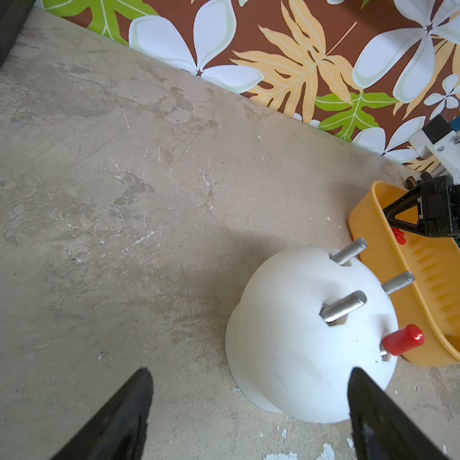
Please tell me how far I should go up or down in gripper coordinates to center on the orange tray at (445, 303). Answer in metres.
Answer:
down 0.181 metres
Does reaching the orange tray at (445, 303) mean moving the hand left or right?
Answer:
right
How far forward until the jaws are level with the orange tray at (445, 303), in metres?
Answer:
0.253 metres
